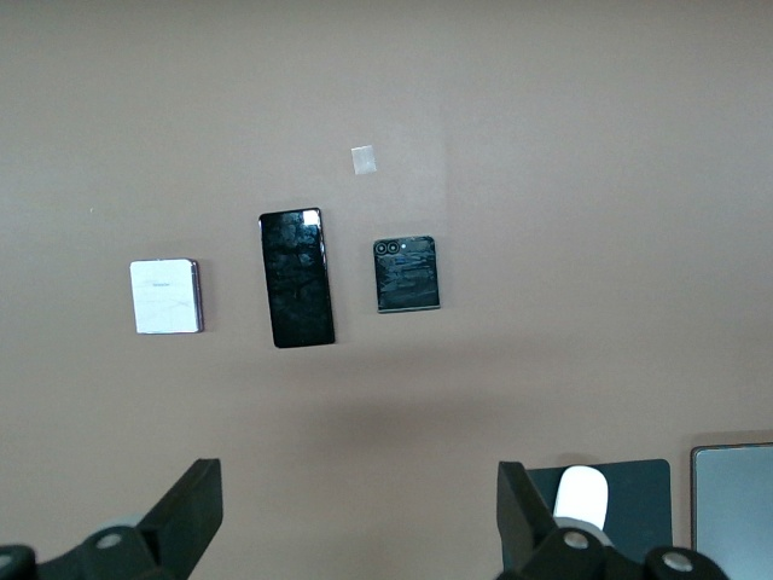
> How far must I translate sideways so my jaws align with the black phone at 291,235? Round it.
0.10 meters left
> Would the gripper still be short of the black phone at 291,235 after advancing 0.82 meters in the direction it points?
no
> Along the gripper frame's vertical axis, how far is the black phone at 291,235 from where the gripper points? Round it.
0.10 meters up
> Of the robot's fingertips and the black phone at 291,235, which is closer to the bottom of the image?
the robot's fingertips
